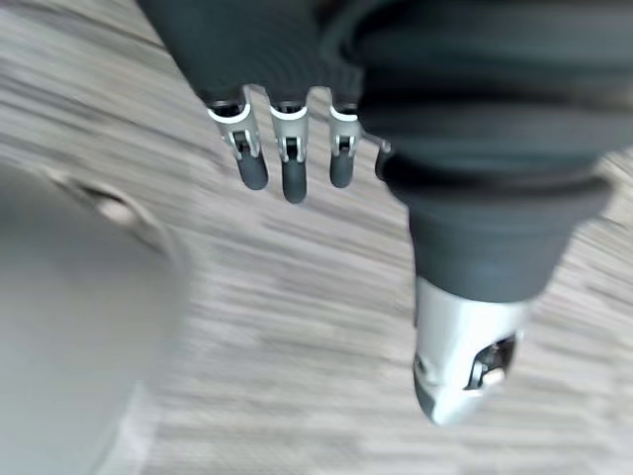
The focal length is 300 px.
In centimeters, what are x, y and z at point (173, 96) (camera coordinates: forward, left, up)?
(51.9, 26.2, 25.8)

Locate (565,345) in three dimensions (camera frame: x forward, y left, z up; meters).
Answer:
(1.031, -0.822, -0.340)

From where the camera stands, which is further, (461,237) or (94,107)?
(94,107)

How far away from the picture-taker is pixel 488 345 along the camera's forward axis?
0.344ft

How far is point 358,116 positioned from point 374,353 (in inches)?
27.76

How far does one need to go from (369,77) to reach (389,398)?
78.7 centimetres

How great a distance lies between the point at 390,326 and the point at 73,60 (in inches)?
30.40

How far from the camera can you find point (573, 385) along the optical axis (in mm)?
1053

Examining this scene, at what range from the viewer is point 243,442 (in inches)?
22.62

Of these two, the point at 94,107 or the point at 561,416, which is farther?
the point at 561,416

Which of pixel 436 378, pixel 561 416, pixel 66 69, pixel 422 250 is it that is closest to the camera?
pixel 422 250

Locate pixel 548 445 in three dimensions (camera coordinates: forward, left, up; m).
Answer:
(0.994, -0.740, -0.661)

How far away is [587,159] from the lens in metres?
0.060

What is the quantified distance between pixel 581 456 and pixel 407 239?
1.124m

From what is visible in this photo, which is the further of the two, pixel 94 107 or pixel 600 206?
pixel 94 107

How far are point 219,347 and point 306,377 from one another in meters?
0.196

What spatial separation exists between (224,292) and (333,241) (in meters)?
0.248

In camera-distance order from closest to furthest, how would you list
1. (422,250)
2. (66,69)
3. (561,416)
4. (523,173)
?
(523,173)
(422,250)
(66,69)
(561,416)

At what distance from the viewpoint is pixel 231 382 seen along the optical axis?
0.564 metres

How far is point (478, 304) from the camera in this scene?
92 millimetres

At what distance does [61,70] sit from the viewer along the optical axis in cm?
45.9

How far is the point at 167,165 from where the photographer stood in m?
0.515

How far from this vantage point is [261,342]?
23.17 inches
